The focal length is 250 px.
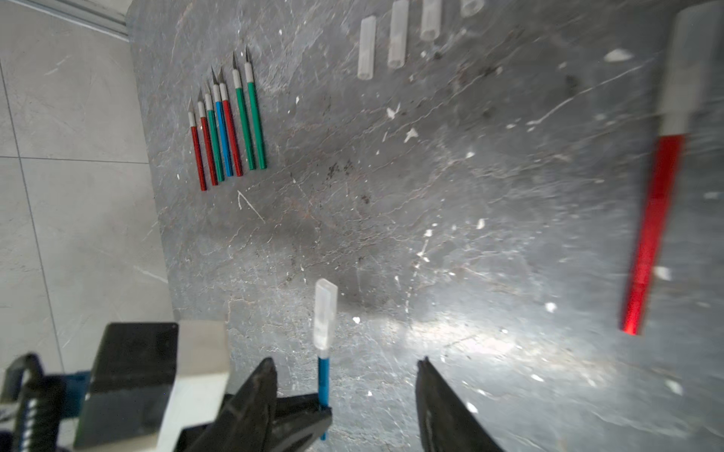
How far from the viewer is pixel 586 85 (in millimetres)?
136

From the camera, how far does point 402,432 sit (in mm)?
239

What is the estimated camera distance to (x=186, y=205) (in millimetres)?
461

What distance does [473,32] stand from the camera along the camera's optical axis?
0.163 m

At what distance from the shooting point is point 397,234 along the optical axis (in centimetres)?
21.5

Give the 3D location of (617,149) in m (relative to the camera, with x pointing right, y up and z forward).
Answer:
(0.141, 0.038, 0.133)

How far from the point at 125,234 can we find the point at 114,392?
2.191 ft

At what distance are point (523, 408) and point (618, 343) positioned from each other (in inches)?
2.82

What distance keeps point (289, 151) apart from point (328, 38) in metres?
0.107

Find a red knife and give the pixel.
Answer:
(651,234)

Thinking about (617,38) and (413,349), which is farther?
(413,349)

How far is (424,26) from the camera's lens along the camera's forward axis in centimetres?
17.9

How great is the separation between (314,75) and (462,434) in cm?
26.7

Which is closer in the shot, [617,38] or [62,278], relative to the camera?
[617,38]

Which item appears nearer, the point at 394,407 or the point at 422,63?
the point at 422,63

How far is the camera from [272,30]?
0.886 feet

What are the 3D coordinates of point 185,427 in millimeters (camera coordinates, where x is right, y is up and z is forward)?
(-63, -73, 98)

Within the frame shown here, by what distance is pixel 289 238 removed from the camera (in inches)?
11.80
